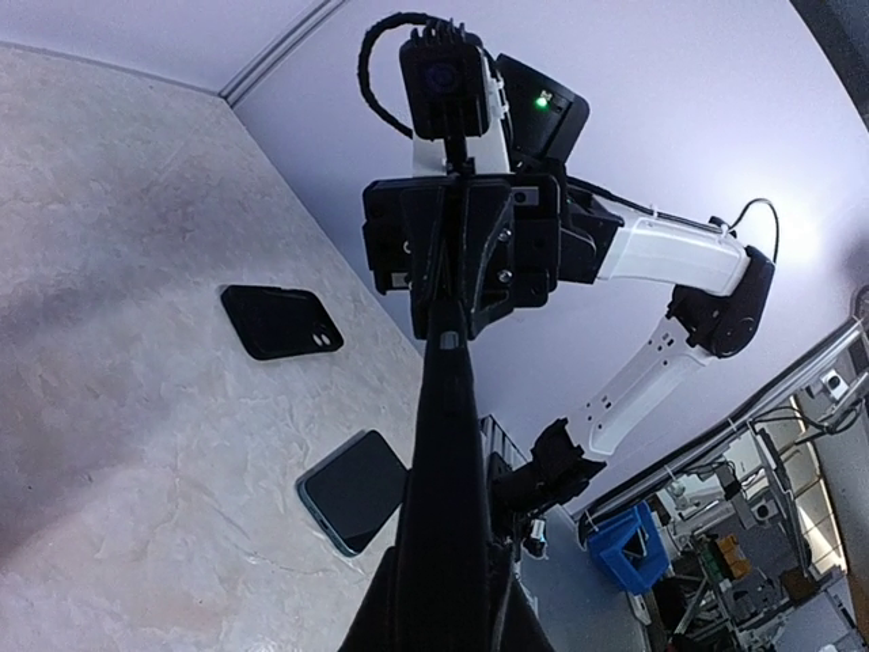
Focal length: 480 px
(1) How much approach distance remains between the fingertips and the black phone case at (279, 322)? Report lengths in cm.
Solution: 34.3cm.
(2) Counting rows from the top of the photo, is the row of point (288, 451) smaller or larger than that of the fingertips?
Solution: Smaller.
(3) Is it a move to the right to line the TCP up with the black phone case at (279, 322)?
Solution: No.
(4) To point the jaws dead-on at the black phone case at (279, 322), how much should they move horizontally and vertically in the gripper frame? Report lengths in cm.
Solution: Left: 15.1cm, then down: 10.6cm.
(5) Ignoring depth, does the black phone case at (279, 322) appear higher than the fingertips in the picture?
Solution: Yes.
